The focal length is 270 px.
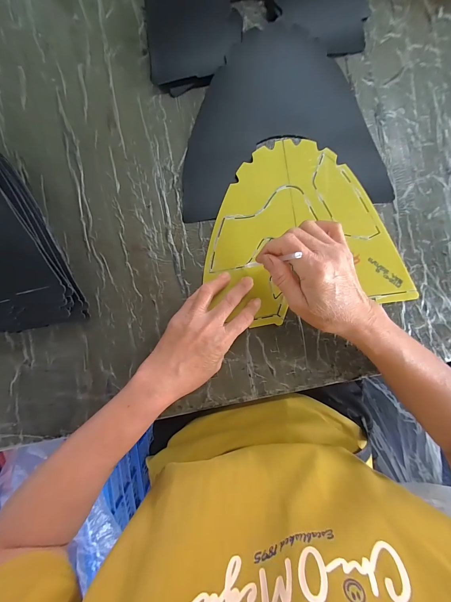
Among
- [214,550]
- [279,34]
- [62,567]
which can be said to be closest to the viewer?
[214,550]

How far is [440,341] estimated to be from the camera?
0.333m

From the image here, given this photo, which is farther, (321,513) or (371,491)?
(371,491)

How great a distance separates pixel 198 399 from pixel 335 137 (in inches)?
14.42

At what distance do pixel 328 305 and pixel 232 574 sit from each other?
0.693 ft

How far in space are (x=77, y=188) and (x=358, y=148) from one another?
353 millimetres

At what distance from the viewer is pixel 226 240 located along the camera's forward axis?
33.5 cm

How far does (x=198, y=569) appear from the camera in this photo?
0.187 metres

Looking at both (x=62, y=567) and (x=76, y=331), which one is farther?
(x=76, y=331)

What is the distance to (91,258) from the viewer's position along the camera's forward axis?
33.6cm

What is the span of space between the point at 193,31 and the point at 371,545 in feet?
1.702

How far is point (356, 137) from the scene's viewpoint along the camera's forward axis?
0.334m

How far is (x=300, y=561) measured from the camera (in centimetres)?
17.6

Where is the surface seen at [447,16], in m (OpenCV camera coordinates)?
(0.270, -0.346, 0.327)

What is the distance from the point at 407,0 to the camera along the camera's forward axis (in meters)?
0.328

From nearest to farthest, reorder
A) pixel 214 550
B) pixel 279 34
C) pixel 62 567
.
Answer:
pixel 214 550
pixel 62 567
pixel 279 34

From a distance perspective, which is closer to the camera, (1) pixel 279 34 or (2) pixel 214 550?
(2) pixel 214 550

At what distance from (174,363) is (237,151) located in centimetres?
26.1

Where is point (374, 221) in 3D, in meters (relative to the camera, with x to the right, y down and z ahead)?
(0.183, -0.098, 0.332)

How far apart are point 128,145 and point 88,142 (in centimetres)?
4.8

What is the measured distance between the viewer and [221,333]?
0.288 m

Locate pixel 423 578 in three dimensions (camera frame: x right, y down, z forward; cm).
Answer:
(12.3, 17.3, 16.8)

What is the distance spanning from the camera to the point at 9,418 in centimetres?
33.4
